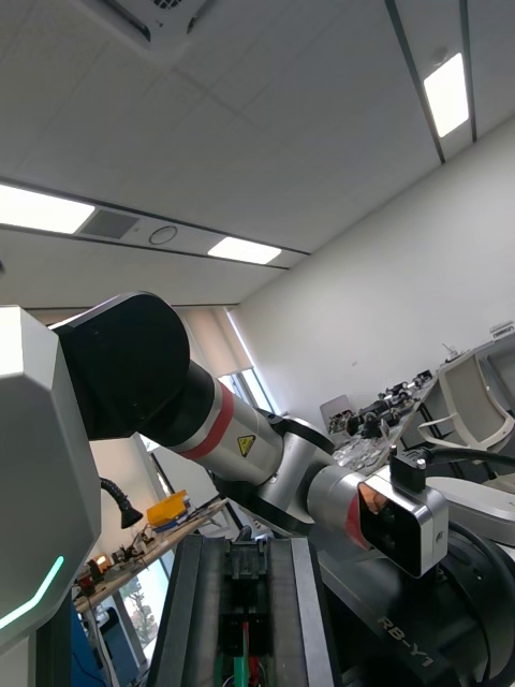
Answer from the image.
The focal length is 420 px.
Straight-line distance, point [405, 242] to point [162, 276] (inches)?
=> 104.7
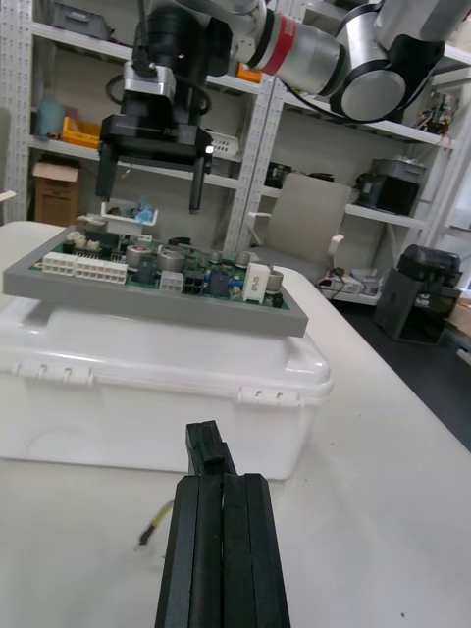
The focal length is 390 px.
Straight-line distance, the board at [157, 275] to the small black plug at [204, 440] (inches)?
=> 6.5
